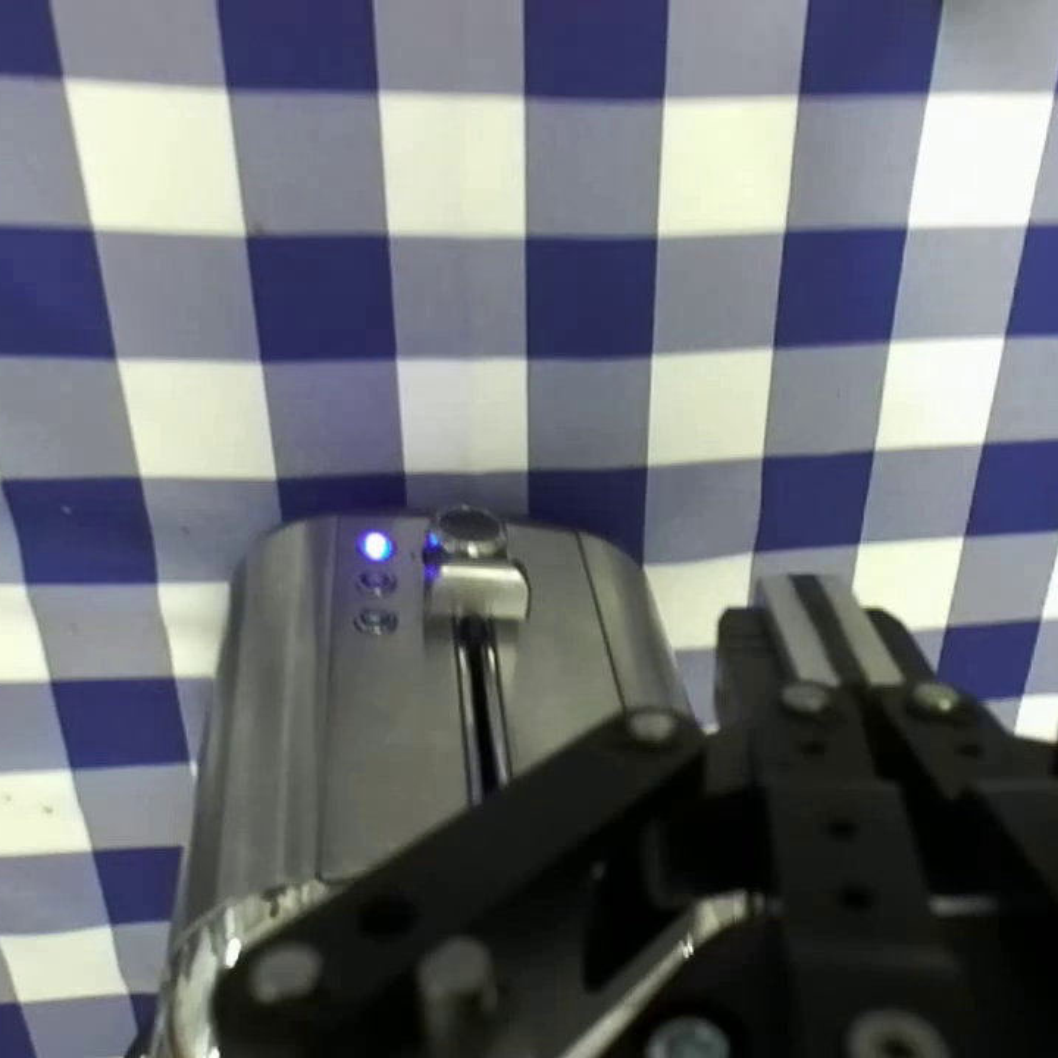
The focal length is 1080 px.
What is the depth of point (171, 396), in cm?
35.3
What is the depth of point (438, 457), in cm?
37.7
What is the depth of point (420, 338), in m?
0.356
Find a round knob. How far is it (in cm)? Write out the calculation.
Location: (466, 534)
Endpoints: (428, 531), (504, 531)
Apparent size = 504 - 428 = 76 px
Physical size ≈ 2.3 cm
Depth = focal length * physical size / apparent size = 1080 * 2.3 / 76 = 32.7 cm
